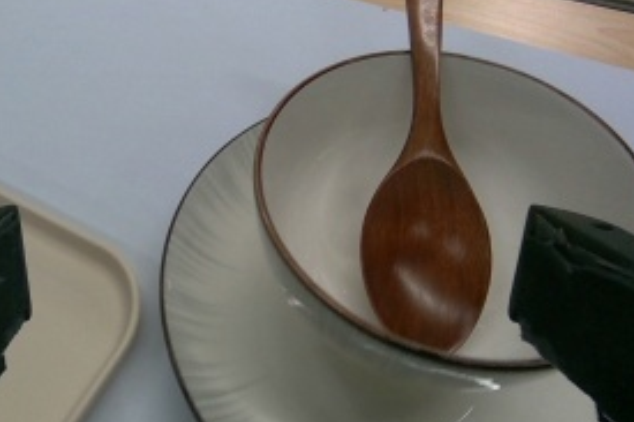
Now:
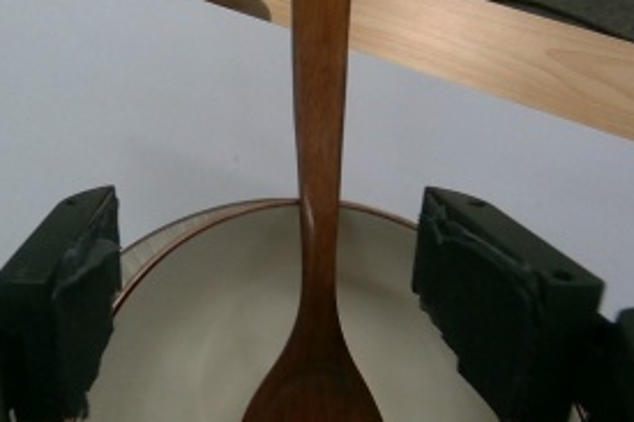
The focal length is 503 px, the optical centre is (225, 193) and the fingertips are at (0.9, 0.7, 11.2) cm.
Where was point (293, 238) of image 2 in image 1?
[405, 80]
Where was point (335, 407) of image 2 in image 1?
[440, 185]
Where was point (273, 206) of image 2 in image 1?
[386, 54]
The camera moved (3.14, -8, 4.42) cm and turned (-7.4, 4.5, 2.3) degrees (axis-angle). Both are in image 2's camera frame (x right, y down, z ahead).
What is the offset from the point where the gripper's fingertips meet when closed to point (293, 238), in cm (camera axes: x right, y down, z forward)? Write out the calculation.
Match in image 1: (405, 80)
Lens distortion: small
Corrected for the turn = (405, 80) rotated by (7.4, -4.5, -2.3) degrees = (362, 6)
Shift in y = 6 - 238 = -232 px
Pixels from centre = 6 - 193 = -187 px
Depth = (focal length * move down - pixels from centre * move ahead) / shift = (503 * (-8) - (-187) * 4.42) / (-232) = (-4024 - (-826.54)) / (-232) = -3197.46 / (-232) = 13.8 cm
Right of the camera = (x - centre x) * depth / focal length = (293 - 225) * 13.8 / 503 = 1.9 cm
Down from the camera = (y - centre y) * depth / focal length = (238 - 193) * 13.8 / 503 = 1.2 cm
Offset = (right, down, depth) - fingertips = (1.9, 1.2, 13.8) - (0.9, 0.7, 11.2) = (1.0, 0.5, 2.6) cm
Would the fingertips close on that exact spot? no
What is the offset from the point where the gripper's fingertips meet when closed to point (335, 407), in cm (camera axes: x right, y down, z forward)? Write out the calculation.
Match in image 1: (440, 185)
Lens distortion: small
Corrected for the turn = (440, 185) rotated by (7.4, -4.5, -2.3) degrees = (395, 113)
Shift in y = 113 - 407 = -294 px
Pixels from centre = 113 - 193 = -80 px
Depth = (focal length * move down - pixels from centre * move ahead) / shift = (503 * (-8) - (-80) * 4.42) / (-294) = (-4024 - (-353.6)) / (-294) = -3670.4 / (-294) = 12.5 cm
Right of the camera = (x - centre x) * depth / focal length = (335 - 225) * 12.5 / 503 = 2.7 cm
Down from the camera = (y - centre y) * depth / focal length = (407 - 193) * 12.5 / 503 = 5.3 cm
Offset = (right, down, depth) - fingertips = (2.7, 5.3, 12.5) - (0.9, 0.7, 11.2) = (1.8, 4.6, 1.3) cm
Would the fingertips close on that exact spot? no
